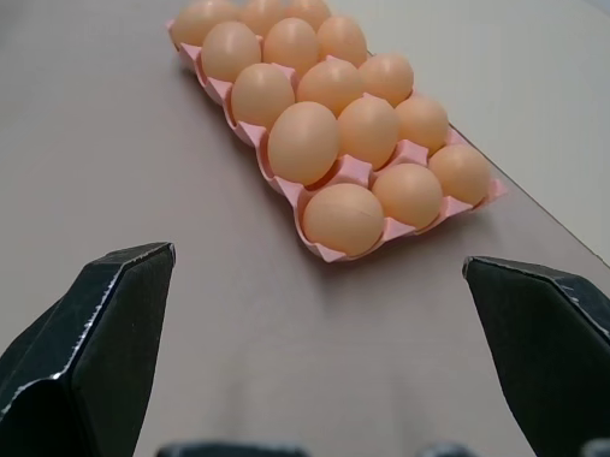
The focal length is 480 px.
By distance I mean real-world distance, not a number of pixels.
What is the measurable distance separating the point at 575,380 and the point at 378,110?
0.241 meters

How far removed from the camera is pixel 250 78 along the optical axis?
0.958 feet

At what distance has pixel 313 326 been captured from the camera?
9.85 inches

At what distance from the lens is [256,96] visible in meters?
0.289

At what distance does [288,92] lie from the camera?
0.972ft

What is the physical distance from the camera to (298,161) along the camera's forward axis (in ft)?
0.864

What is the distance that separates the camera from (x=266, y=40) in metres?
0.337

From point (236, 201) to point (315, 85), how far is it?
91 mm

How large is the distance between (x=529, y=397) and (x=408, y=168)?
205mm

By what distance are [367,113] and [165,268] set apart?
0.718 feet

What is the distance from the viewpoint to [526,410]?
0.270 ft

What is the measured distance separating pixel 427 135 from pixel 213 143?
0.147 m

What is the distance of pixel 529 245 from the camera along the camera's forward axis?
31.6 centimetres

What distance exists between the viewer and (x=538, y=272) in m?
0.080

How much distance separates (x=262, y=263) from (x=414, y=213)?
9.0 centimetres

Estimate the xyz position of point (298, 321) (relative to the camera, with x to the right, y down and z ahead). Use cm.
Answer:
(-0.3, 4.9, 25.0)

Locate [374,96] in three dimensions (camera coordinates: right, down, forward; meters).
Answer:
(0.048, -0.091, 0.330)

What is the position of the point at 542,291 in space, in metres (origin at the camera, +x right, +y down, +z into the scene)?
(0.038, 0.010, 0.076)

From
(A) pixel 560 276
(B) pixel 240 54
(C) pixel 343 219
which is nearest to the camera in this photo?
(A) pixel 560 276

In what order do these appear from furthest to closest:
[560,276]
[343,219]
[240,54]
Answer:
[240,54] → [343,219] → [560,276]

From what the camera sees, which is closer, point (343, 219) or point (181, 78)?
point (343, 219)

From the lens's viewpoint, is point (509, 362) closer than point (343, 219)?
Yes

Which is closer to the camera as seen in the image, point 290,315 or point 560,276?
point 560,276
